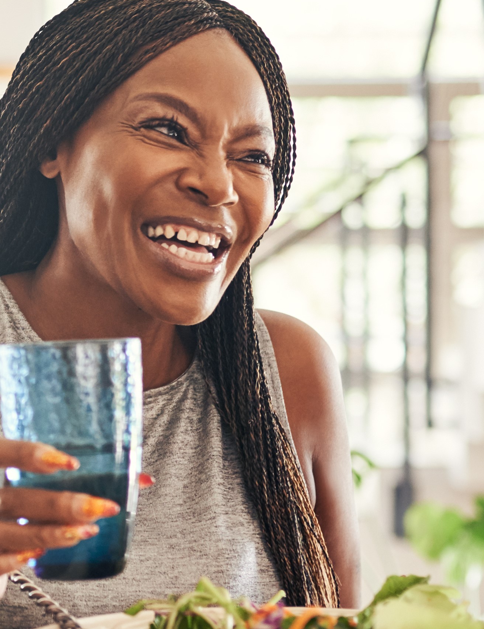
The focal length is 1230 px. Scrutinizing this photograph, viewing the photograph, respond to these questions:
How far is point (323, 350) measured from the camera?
1502mm

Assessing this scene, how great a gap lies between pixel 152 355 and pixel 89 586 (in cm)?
30

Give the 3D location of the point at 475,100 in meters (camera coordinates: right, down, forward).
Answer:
(1.12, -1.02, 5.91)

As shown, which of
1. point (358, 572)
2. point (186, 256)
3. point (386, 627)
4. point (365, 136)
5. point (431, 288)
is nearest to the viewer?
point (386, 627)

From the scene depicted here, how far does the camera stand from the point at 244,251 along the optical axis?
4.23 feet

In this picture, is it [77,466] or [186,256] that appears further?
[186,256]

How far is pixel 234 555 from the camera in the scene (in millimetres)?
1265

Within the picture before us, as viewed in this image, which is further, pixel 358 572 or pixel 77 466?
pixel 358 572

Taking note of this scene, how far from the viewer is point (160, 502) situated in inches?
49.8

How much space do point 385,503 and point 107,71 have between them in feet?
12.2

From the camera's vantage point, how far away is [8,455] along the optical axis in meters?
0.72

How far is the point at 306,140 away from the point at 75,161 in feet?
15.5

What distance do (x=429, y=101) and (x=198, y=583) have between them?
3.48 metres

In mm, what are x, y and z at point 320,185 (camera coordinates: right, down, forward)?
(375, -621, 5944)

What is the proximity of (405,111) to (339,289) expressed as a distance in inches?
50.1

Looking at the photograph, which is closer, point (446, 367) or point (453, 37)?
point (446, 367)

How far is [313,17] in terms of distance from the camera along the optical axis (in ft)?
19.5

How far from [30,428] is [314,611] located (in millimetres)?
273

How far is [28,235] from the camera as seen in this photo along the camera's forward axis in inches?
55.3

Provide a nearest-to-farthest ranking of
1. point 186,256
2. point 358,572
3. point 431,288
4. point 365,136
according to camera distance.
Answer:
point 186,256, point 358,572, point 431,288, point 365,136

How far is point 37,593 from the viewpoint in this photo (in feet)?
2.56

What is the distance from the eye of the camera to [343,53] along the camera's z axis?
234 inches

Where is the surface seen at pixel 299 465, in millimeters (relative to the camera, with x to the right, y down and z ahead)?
(63, 168, 1375)
